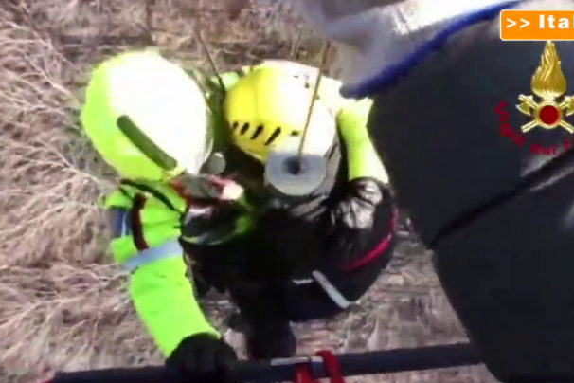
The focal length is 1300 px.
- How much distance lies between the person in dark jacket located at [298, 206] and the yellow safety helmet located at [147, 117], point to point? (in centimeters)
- 53.7 cm
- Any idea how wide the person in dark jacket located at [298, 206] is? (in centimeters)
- 40.1 cm
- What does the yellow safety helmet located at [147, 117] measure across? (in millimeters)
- 225 mm
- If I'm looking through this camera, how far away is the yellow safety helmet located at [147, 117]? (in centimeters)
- 243.6 cm
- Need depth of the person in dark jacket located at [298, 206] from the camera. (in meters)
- 2.859 m
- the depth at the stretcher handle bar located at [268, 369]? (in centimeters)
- 247.0 cm
